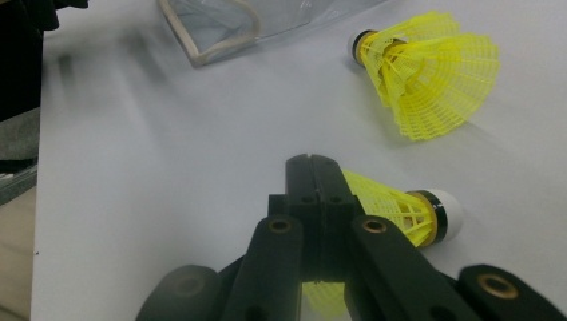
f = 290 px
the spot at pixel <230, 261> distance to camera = 15.5 centimetres.
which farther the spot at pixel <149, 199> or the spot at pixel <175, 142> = The spot at pixel <175, 142>.
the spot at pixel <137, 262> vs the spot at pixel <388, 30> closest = The spot at pixel <137, 262>.
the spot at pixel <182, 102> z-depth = 24.6 centimetres.
